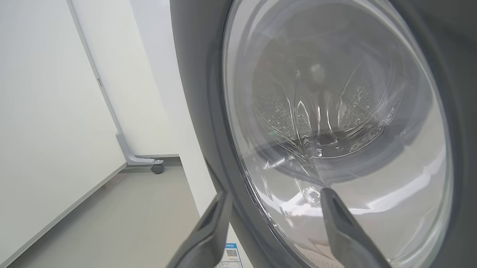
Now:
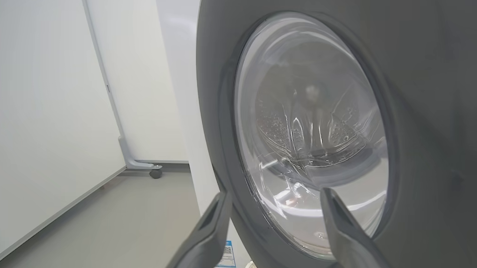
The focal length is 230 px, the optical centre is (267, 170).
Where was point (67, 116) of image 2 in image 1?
[58, 115]
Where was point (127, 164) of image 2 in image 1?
[128, 161]
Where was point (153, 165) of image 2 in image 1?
[154, 160]
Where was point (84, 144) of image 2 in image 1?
[79, 144]
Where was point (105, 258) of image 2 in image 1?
[108, 263]
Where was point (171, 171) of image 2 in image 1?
[173, 165]
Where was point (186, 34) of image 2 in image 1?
[160, 9]
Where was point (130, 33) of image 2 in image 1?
[115, 19]
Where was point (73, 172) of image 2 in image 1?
[71, 173]
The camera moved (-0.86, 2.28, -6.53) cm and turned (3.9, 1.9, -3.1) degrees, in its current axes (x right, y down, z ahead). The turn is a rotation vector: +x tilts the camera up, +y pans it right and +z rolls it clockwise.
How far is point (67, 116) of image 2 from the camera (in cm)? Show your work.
Same point in image 1: (58, 115)
Lens distortion: too large to triangulate
Depth ≈ 90.7 cm
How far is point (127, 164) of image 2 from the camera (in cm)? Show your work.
Same point in image 1: (128, 161)
Lens distortion: small
Without the rotation = (128, 161) rotated by (-3.9, -1.9, 3.1) degrees = (118, 169)
Shift in x = 118 - 127 = -9 px, too small to triangulate
Depth ≈ 124.9 cm
